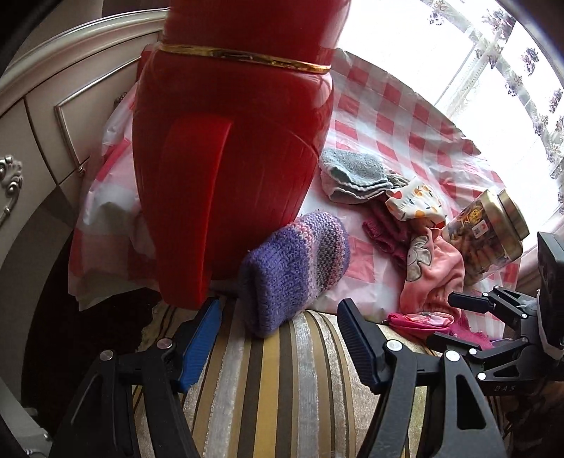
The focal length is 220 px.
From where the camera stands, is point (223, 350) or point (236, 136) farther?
point (223, 350)

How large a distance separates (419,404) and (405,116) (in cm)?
65.4

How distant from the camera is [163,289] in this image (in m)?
0.095

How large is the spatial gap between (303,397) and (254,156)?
125 mm

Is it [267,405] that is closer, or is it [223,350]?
[267,405]

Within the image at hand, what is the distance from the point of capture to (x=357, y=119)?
454 millimetres

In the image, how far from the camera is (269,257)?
11.7 cm

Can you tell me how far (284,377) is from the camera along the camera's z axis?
10.9 cm

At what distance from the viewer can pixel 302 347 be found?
13.1 cm

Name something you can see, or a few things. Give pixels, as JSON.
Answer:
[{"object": "jar", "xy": [490, 236]}]

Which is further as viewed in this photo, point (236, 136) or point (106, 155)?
point (106, 155)

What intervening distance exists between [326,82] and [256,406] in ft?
0.557

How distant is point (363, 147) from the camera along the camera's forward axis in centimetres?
39.8

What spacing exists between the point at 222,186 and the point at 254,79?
0.159 feet

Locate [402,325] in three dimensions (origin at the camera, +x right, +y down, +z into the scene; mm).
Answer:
(120, 79, 173)

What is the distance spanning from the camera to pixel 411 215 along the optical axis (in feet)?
0.741

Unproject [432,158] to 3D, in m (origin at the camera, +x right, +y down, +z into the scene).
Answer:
(0.450, -0.248, 0.478)

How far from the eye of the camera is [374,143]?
0.432 meters
